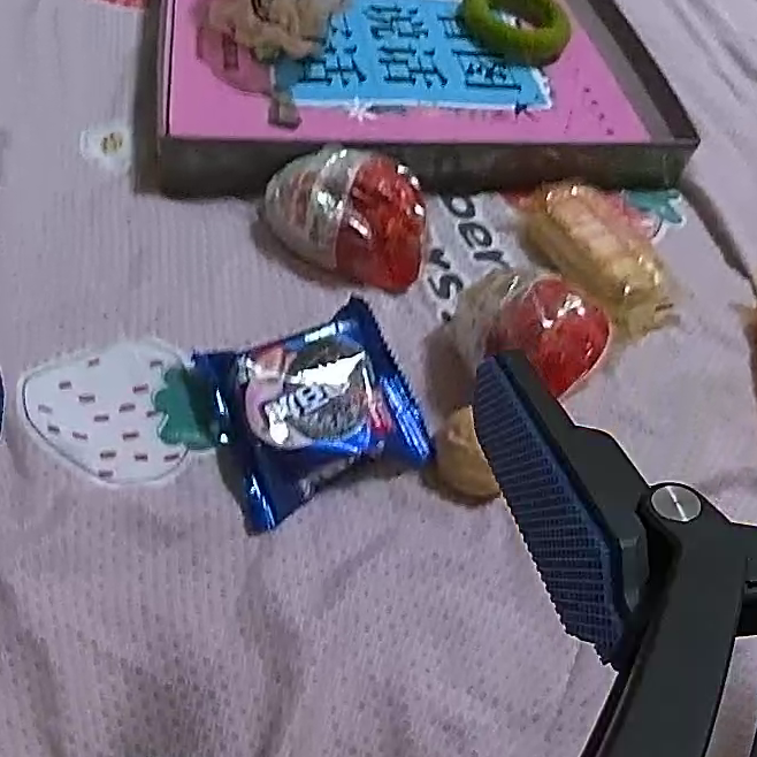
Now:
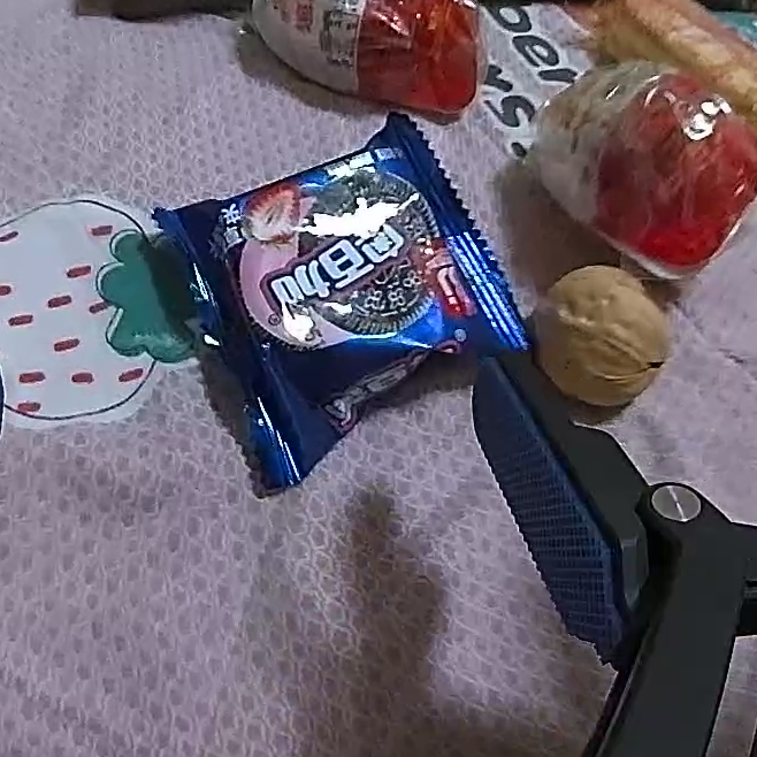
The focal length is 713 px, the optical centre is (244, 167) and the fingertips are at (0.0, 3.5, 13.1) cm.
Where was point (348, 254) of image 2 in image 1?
[314, 391]
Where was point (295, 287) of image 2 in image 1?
[279, 410]
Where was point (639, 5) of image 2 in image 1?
[557, 203]
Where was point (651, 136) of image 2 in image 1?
[519, 326]
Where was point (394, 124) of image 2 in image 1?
[353, 304]
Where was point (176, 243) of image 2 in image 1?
[206, 375]
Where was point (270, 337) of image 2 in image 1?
[261, 440]
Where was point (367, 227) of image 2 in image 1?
[327, 374]
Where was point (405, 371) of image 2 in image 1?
[345, 465]
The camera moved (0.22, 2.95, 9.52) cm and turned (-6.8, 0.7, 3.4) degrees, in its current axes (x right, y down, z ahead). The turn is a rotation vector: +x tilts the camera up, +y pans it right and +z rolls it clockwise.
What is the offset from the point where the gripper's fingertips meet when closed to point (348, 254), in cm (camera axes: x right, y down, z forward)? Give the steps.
Same point in image 1: (314, 391)
Lens distortion: too large to triangulate
Depth by eye: about 15.9 cm
Right of the camera = (x - centre x) * depth / focal length = (348 - 244) * 15.9 / 713 = 2.3 cm
Down from the camera = (y - centre y) * depth / focal length = (254 - 167) * 15.9 / 713 = 1.9 cm
Offset = (right, down, depth) - fingertips = (2.3, 1.9, 15.9) - (0.0, 3.5, 13.1) = (2.3, -1.6, 2.8) cm
Between the fingers? no
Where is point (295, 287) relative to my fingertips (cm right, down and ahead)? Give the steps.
Same point in image 1: (279, 410)
Lens distortion: too large to triangulate
Depth by eye: about 15.3 cm
Right of the camera = (x - centre x) * depth / focal length = (295 - 244) * 15.3 / 713 = 1.1 cm
Down from the camera = (y - centre y) * depth / focal length = (287 - 167) * 15.3 / 713 = 2.6 cm
Offset = (right, down, depth) - fingertips = (1.1, 2.6, 15.3) - (0.0, 3.5, 13.1) = (1.1, -0.9, 2.2) cm
Between the fingers? no
